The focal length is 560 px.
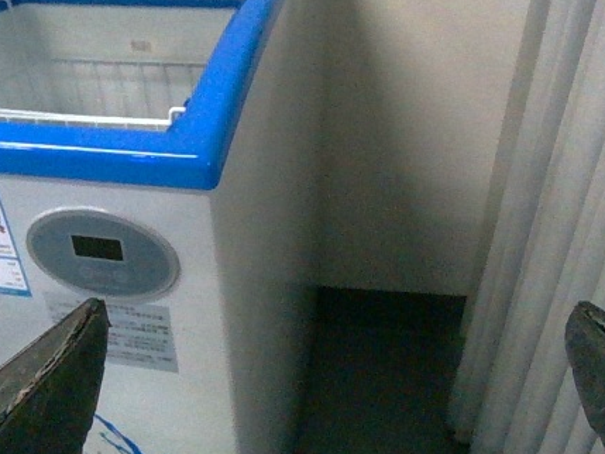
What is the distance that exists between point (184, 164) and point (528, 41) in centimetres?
61.9

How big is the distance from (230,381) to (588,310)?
36.3 centimetres

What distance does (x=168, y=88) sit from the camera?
2.813 feet

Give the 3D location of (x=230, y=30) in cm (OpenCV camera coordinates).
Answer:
(-5.8, -15.8, 44.2)

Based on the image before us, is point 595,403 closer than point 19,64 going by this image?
Yes

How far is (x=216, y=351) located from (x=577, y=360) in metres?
0.336

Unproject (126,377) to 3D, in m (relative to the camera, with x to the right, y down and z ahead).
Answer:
(-0.137, 0.116, 0.437)

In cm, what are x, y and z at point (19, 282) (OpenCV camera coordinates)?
(-20.4, 4.0, 40.0)

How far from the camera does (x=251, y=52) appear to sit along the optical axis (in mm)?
413

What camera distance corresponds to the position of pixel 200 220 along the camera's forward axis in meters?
0.345

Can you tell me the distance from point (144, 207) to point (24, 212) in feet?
0.286

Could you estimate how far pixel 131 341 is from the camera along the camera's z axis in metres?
0.415

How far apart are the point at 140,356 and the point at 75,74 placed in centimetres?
60.4

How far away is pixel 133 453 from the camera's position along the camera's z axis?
49.4 centimetres

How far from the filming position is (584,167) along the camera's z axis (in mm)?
608

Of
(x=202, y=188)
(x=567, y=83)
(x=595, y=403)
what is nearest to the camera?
(x=595, y=403)

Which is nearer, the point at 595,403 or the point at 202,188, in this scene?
the point at 595,403

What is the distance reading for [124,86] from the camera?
0.866m

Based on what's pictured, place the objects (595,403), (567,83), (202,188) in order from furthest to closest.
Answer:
(567,83) > (202,188) > (595,403)

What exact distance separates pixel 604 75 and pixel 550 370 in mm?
342

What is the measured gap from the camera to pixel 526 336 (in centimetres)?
73.9

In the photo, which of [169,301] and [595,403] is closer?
[595,403]

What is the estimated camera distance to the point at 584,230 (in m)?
0.608
